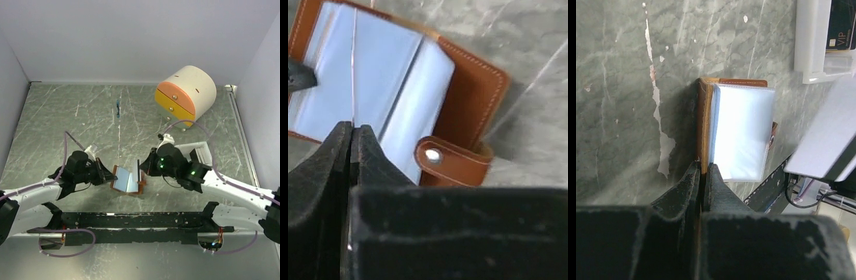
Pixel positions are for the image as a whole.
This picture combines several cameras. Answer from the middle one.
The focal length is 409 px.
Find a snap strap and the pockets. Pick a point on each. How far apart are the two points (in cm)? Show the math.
Snap strap: at (451, 161), depth ≈ 22.2 cm
Pockets: at (395, 81), depth ≈ 27.1 cm
Difference in the image plane ≈ 5.2 cm
Depth difference = 27.1 - 22.2 = 4.9 cm
Total distance = sqrt(difference in the image plane^2 + depth difference^2) = sqrt(5.2^2 + 4.9^2) = 7.1 cm
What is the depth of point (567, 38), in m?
0.224
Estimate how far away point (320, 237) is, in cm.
5.7
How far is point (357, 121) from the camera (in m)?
0.280
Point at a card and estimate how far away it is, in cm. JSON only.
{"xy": [354, 81], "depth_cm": 26.9}
